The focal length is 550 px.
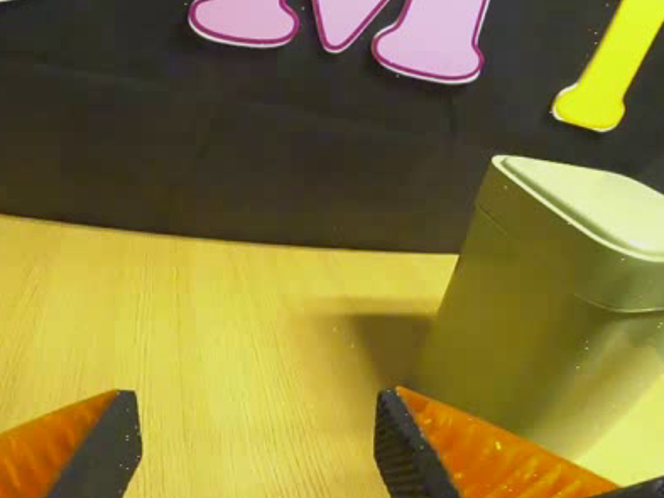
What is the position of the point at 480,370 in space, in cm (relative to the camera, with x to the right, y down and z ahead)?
(12.9, 12.1, 44.5)

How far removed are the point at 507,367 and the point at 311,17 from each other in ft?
1.360

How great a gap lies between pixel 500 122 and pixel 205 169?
37.1 cm

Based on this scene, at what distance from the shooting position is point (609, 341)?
358mm

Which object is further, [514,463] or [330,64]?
[330,64]

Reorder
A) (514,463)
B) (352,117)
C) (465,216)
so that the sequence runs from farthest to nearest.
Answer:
(465,216)
(352,117)
(514,463)

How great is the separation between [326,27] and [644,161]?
1.929ft

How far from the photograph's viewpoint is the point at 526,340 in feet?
1.294

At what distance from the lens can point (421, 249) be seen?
0.782 metres

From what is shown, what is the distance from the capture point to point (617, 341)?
1.179 feet

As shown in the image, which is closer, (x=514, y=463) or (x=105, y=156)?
(x=514, y=463)

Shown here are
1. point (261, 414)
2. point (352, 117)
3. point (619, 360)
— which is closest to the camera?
point (619, 360)

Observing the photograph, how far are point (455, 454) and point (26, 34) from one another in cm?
53.8

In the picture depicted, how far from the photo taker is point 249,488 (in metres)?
0.390

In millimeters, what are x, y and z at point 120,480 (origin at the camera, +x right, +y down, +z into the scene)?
(-53, 75, 128)

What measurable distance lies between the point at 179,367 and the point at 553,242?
1.152ft

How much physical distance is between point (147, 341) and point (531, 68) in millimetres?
558

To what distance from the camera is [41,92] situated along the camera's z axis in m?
0.483

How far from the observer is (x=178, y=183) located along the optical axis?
61.0cm

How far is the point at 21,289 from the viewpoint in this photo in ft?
1.702

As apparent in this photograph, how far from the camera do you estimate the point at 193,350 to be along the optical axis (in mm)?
522

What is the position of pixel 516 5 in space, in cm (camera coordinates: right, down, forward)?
(22.0, -29.9, 53.1)

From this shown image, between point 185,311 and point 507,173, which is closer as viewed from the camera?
point 507,173
